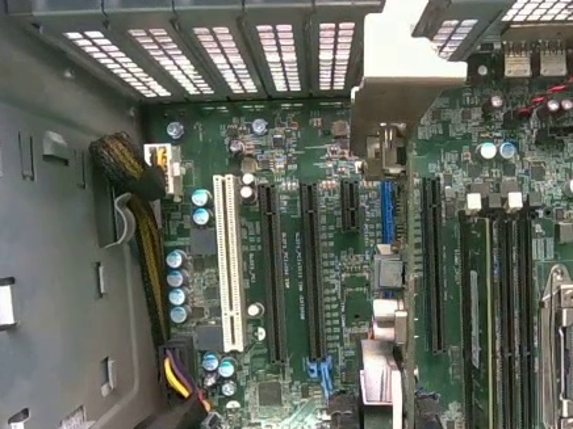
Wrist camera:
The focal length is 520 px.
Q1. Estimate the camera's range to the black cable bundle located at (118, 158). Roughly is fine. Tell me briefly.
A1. Roughly 19 cm from the viewpoint.

